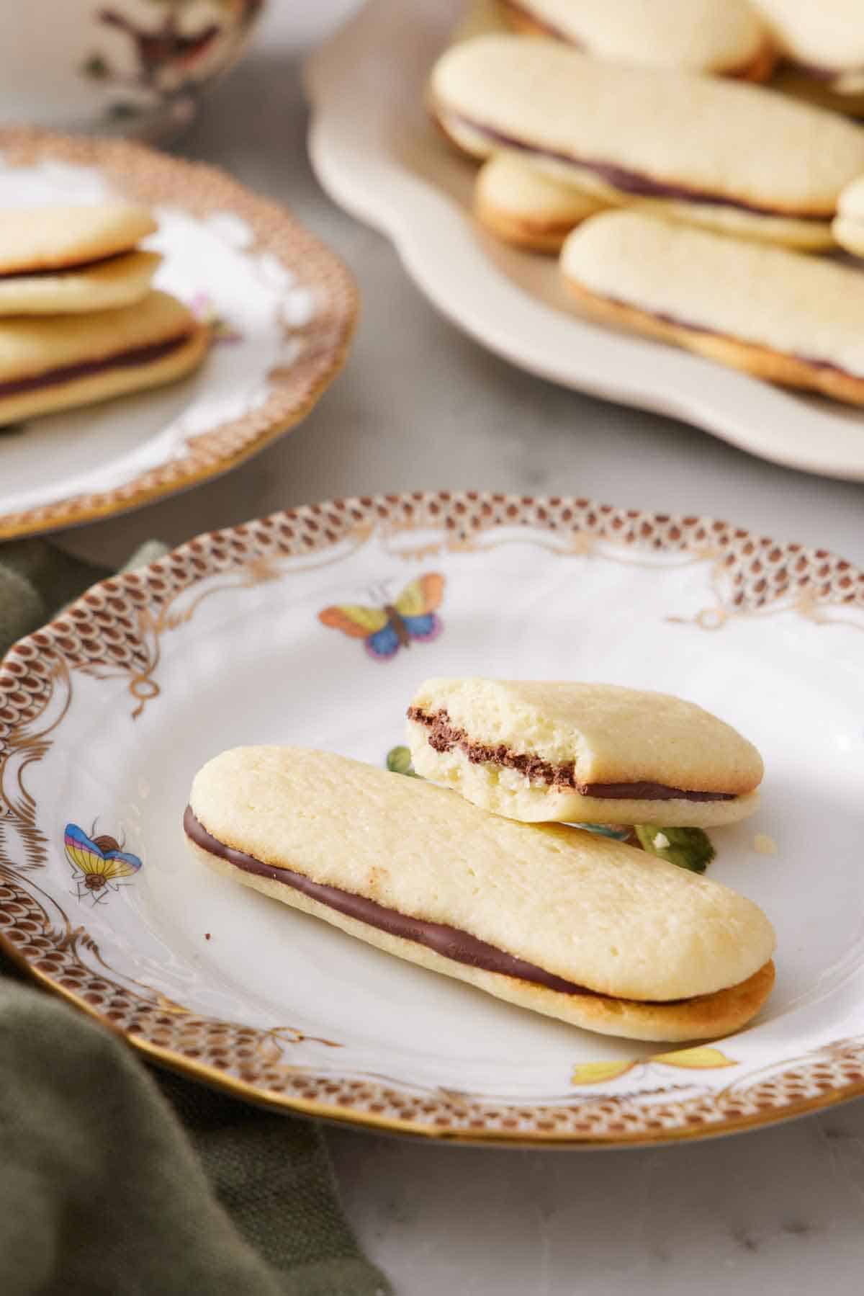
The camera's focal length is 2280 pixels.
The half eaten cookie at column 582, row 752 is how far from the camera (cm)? 31.1 cm or so.
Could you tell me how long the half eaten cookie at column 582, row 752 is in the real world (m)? Around 0.050 m long.
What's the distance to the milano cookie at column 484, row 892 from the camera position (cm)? That's 30.0 cm.
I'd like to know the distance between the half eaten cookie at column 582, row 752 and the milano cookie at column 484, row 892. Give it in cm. About 2.5 cm apart.
